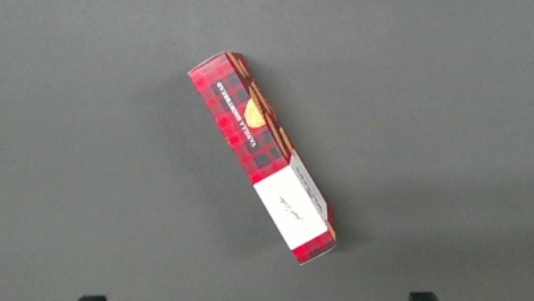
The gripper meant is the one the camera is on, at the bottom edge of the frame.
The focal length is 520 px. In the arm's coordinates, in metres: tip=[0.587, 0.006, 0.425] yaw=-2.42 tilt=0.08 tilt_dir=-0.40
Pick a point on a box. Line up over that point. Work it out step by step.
Box: pixel (245, 118)
Where the gripper would land: (291, 146)
Offset right in the image ≈ -0.041 m
Offset up in the image ≈ 0.034 m
Image right, in the arm's axes = (cos(yaw), sin(yaw)) = (cos(-2.42), sin(-2.42)) = (-0.751, -0.661)
Image up, in the arm's axes = (-sin(yaw), cos(yaw)) = (0.661, -0.751)
Move = offset right * image right + offset up * image up = -0.041 * (-0.751, -0.661) + 0.034 * (0.661, -0.751) = (0.053, 0.002) m
Goal = tip + move = (0.587, 0.006) + (0.053, 0.002) = (0.640, 0.008) m
Length of the move = sqrt(0.053^2 + 0.002^2) = 0.053 m
Lined up already (within 0.02 m)? 0.053 >= 0.02, so no
